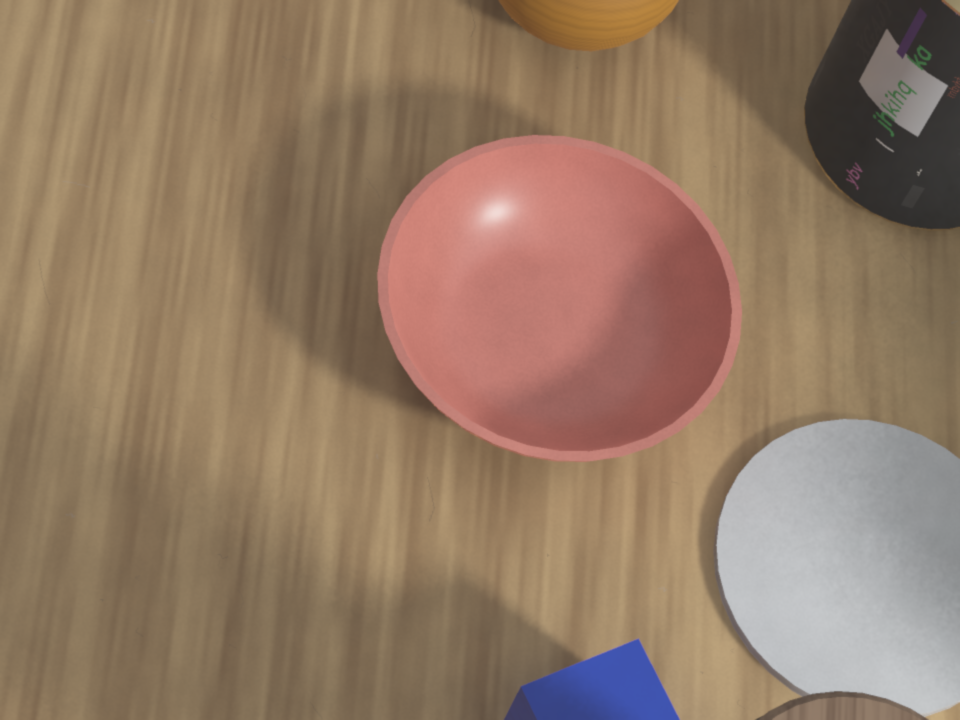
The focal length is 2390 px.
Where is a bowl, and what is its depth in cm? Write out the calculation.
Location: (559, 298)
Edge pixels: (384, 240), (734, 357)
Apparent size = √((734 − 384)² + (357 − 240)²) = 369 px
Actual size ≈ 10.6 cm
Depth = focal length × actual size / apparent size = 2390 × 10.6 / 369 = 68.7 cm
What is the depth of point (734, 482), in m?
0.69
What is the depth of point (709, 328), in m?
0.70
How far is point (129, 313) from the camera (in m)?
0.69
